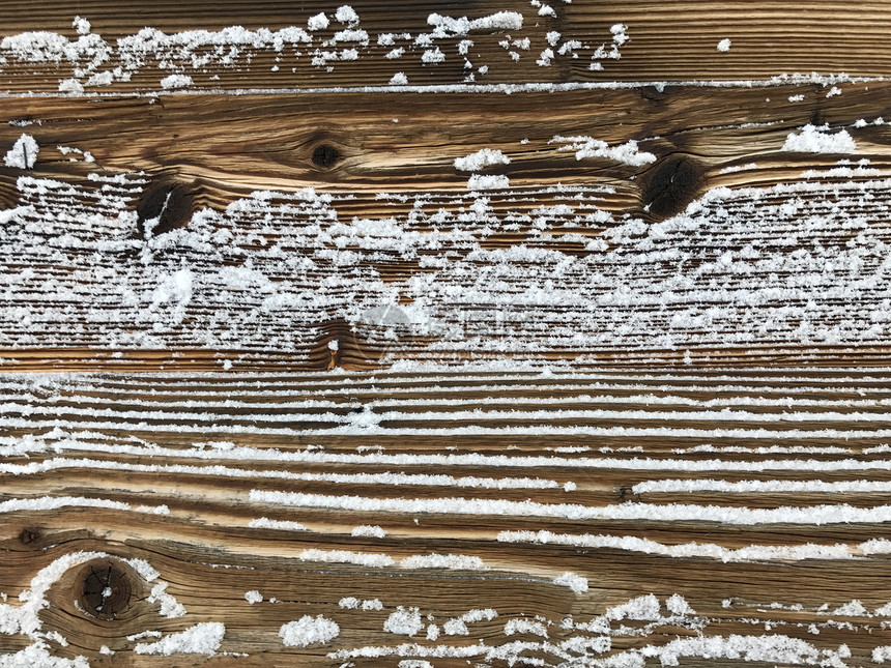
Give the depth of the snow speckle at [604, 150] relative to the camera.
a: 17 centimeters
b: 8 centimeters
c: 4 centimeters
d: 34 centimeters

d

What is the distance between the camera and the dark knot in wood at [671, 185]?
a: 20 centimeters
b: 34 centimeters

b

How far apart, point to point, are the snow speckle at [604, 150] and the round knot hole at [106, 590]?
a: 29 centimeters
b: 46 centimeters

a

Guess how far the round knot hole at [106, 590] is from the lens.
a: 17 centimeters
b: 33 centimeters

b

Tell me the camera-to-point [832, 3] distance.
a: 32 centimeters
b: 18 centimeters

a

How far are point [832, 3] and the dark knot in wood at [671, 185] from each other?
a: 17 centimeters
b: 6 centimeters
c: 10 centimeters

c

